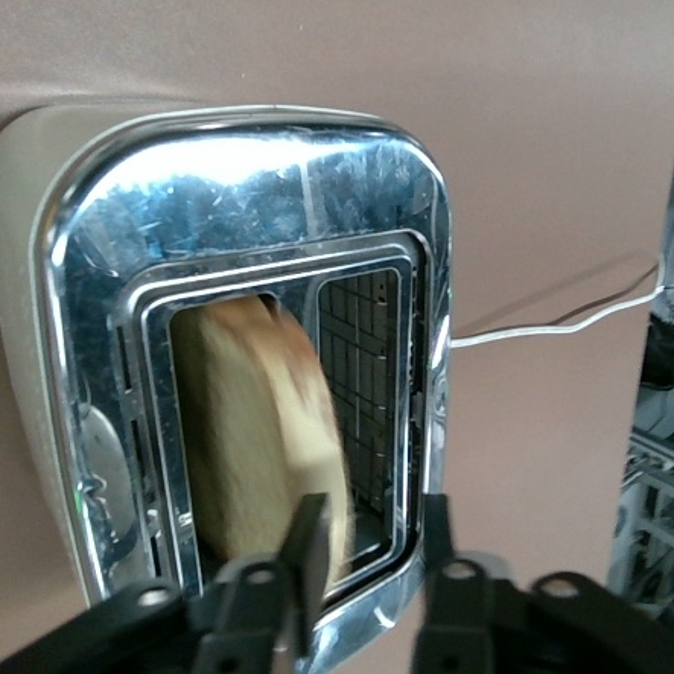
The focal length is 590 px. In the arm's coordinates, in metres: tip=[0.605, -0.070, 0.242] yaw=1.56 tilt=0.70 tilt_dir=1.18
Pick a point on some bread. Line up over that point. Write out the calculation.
Bread: pixel (263, 446)
Going straight down, the gripper lands at: (336, 489)
Error right in the image: about -0.013 m
Error up in the image: about 0.012 m
Image right, in the arm's axes = (cos(yaw), sin(yaw)) = (cos(1.56), sin(1.56)) = (0.011, 1.000)
Image up, in the arm's axes = (-sin(yaw), cos(yaw)) = (-1.000, 0.011)
Move = error right * image right + error up * image up = -0.013 * (0.011, 1.000) + 0.012 * (-1.000, 0.011) = (-0.012, -0.013) m
Goal = tip + move = (0.605, -0.070) + (-0.012, -0.013) = (0.593, -0.083) m
Distance to move = sqrt((-0.012)^2 + (-0.013)^2) = 0.018 m
Lined up before the move (within 0.02 m)? 0.018 < 0.02, so yes
